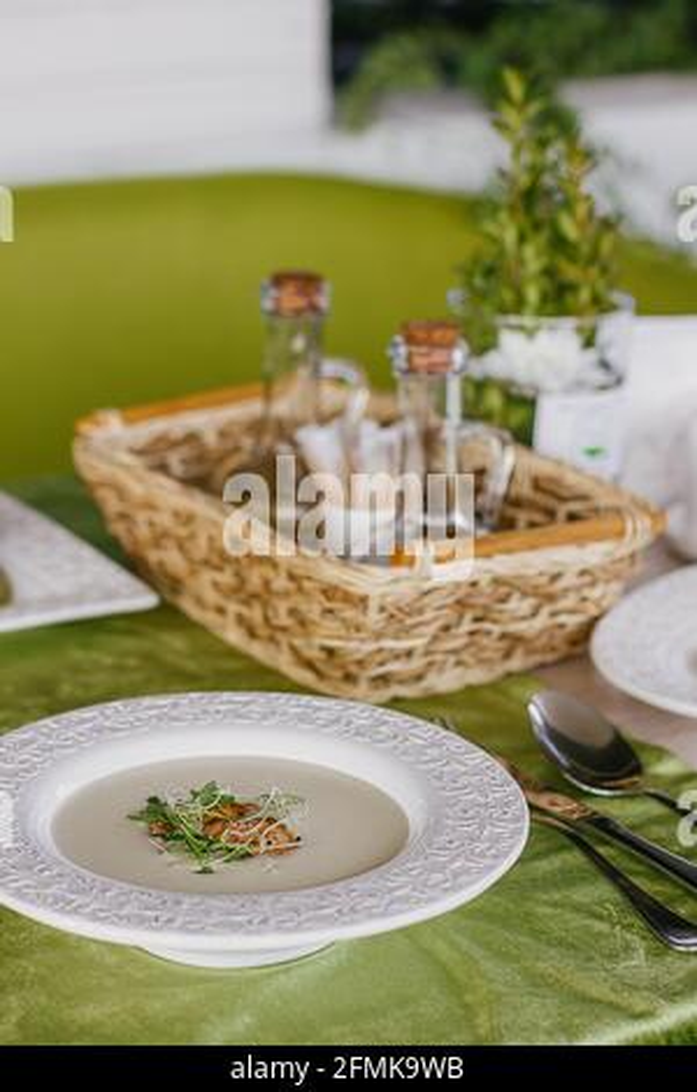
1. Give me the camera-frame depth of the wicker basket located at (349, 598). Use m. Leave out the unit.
1.62
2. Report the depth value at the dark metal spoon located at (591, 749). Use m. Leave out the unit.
1.58
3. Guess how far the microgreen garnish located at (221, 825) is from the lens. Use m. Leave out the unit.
1.44
